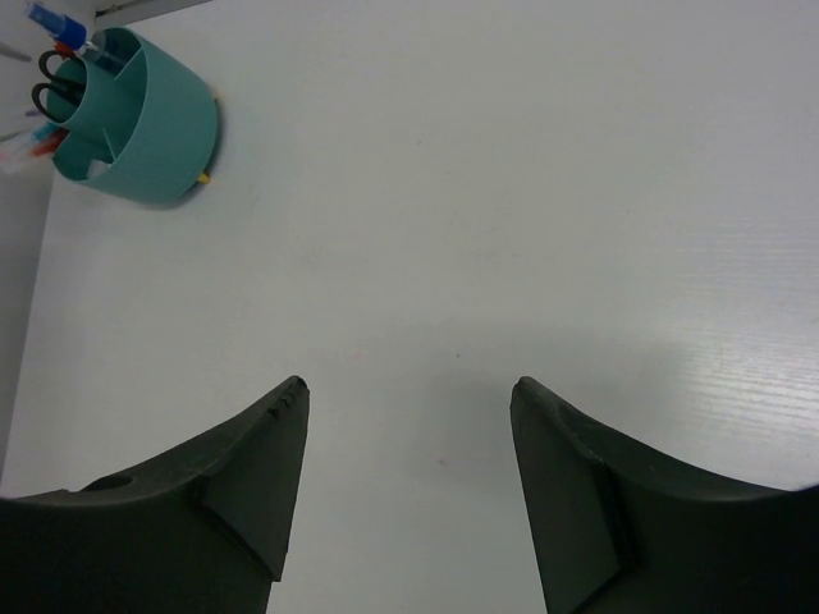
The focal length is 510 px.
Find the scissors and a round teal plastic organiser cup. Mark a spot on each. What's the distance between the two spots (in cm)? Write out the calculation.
Scissors: at (69, 90), depth: about 44.1 cm
Round teal plastic organiser cup: at (143, 127), depth: about 42.5 cm
Gap across the image: about 8.5 cm
Depth gap = 44.1 - 42.5 = 1.6 cm
Straight-line distance = sqrt(gap across the image^2 + depth gap^2) = sqrt(8.5^2 + 1.6^2) = 8.6 cm
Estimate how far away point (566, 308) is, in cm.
34.3
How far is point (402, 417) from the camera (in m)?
0.387
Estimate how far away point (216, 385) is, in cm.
47.6
